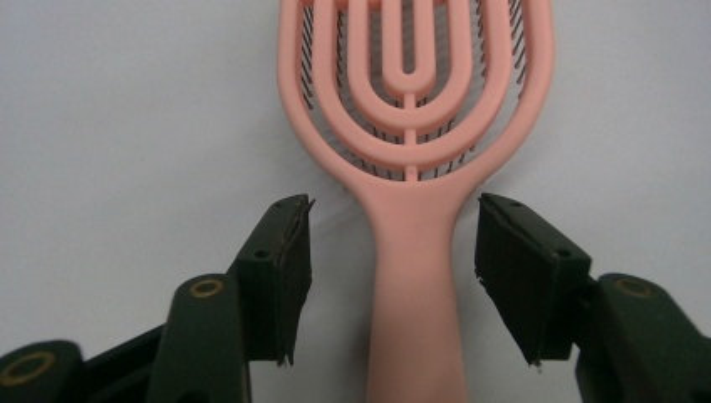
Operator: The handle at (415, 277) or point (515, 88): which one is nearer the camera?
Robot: The handle at (415, 277)
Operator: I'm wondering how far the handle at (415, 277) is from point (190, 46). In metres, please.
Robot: 0.124 m
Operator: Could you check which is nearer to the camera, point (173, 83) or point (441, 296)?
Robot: Point (441, 296)
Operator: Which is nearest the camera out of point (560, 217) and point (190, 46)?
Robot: Point (560, 217)
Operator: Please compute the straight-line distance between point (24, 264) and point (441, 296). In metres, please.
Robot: 0.138 m
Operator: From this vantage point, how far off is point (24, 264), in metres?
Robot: 0.123 m
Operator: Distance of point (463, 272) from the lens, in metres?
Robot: 0.116 m
